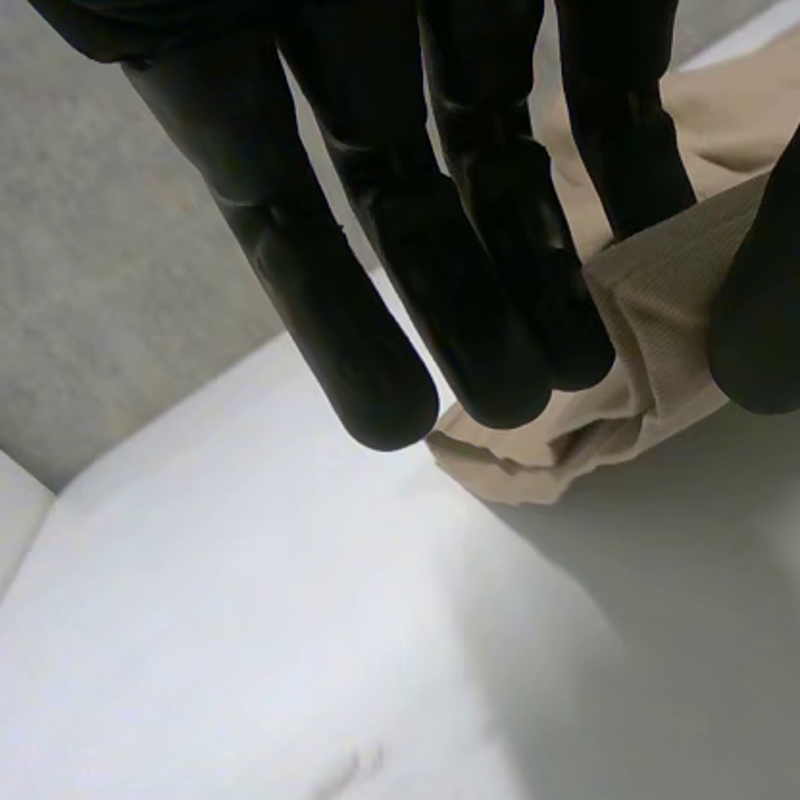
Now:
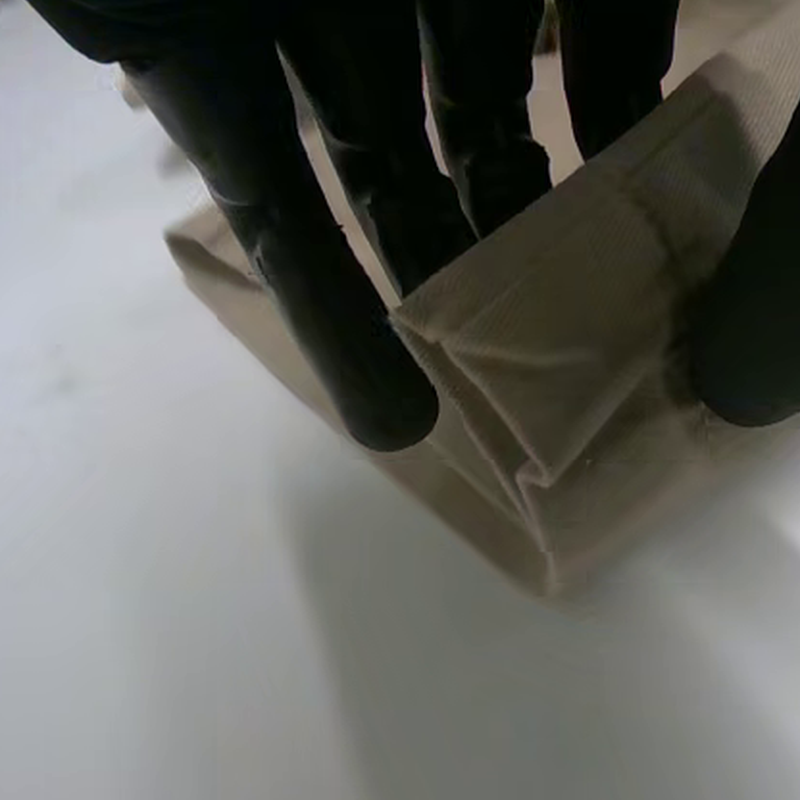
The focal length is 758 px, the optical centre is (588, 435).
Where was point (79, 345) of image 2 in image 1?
[489, 675]
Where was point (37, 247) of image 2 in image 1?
[419, 549]
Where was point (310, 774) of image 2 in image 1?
out of view
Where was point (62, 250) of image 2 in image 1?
[443, 553]
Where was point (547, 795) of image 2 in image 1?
out of view
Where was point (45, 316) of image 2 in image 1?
[445, 636]
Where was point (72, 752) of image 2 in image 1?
out of view
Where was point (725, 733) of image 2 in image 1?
out of view
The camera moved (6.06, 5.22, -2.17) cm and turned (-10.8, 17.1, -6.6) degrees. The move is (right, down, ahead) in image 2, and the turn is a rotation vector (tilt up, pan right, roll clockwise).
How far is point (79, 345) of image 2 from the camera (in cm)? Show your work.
Same point in image 1: (489, 675)
Lens distortion: small
With the camera's turn undone = (489, 675) rotated by (10.8, -17.1, 6.6) degrees = (230, 512)
Shift in y = 512 - 345 = 167 px
Pixels from centre = 512 - 435 = 77 px
Depth = (focal length × move down - pixels from centre × move ahead) / shift = (758 × 5.22 - 77 × (-2.17)) / 167 = (3956.76 - (-167.09)) / 167 = 4123.85 / 167 = 24.7 cm
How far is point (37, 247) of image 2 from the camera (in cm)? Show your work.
Same point in image 1: (419, 549)
Lens distortion: small
With the camera's turn undone = (419, 549) rotated by (10.8, -17.1, 6.6) degrees = (153, 373)
Shift in y = 373 - 247 = 126 px
Pixels from centre = 373 - 435 = -62 px
Depth = (focal length × move down - pixels from centre × move ahead) / shift = (758 × 5.22 - (-62) × (-2.17)) / 126 = (3956.76 - 134.54) / 126 = 3822.22 / 126 = 30.3 cm
